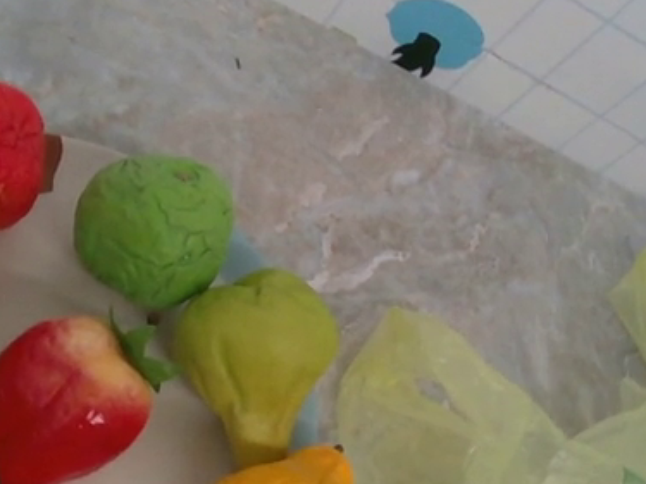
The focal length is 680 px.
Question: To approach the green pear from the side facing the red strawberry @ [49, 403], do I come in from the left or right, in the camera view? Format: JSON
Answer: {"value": "left"}

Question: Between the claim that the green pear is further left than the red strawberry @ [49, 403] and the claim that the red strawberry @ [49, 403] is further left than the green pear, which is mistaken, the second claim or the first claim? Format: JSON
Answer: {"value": "the first claim"}

